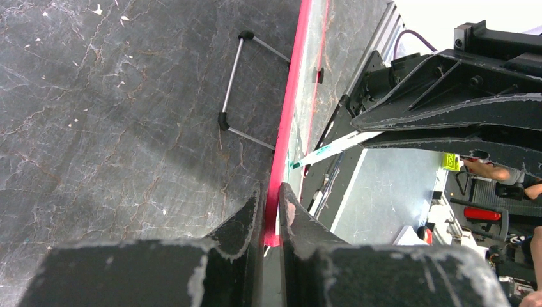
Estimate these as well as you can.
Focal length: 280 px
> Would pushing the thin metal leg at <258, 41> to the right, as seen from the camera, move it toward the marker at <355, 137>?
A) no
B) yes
B)
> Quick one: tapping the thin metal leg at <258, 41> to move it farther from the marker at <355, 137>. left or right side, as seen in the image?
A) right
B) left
A)
